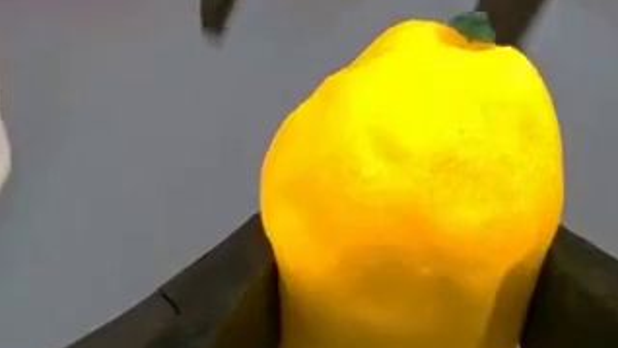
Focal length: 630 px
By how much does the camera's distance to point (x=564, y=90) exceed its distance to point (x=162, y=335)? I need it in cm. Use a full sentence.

Along the optical axis, point (x=564, y=90) is offset behind point (x=162, y=335) by 31.3 cm.

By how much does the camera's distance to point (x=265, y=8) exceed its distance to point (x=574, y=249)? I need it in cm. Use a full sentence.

Along the optical axis, point (x=265, y=8) is offset behind point (x=574, y=249) by 32.2 cm.

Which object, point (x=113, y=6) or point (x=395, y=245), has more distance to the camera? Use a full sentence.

Of the pair point (x=113, y=6) and point (x=395, y=245), the one farther out is point (x=113, y=6).

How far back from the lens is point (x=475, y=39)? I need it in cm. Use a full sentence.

The distance between the lens and point (x=475, y=39) is 9.3 cm.

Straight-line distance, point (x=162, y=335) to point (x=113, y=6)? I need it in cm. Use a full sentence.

The direct distance between point (x=162, y=335) and point (x=113, y=6) works out to 37.0 cm.

